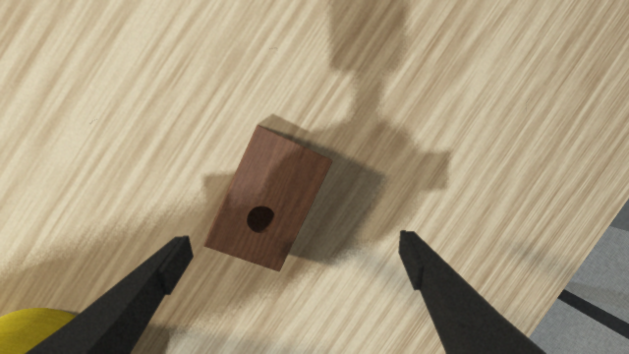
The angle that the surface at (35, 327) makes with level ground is 81°.
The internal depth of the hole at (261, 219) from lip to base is 0.01 meters.
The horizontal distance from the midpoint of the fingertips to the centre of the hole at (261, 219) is 0.01 meters.
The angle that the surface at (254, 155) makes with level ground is 0°.
